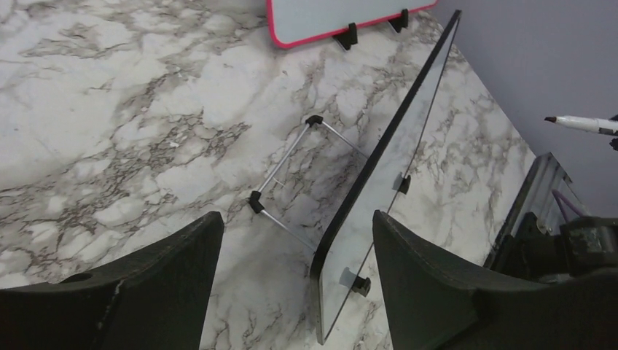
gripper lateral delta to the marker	Right: 0.202 meters.
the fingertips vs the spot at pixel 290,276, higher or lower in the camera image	Higher.
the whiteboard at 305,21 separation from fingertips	0.362 meters.
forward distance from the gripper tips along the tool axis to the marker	0.082 meters.
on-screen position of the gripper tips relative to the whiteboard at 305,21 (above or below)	Below.
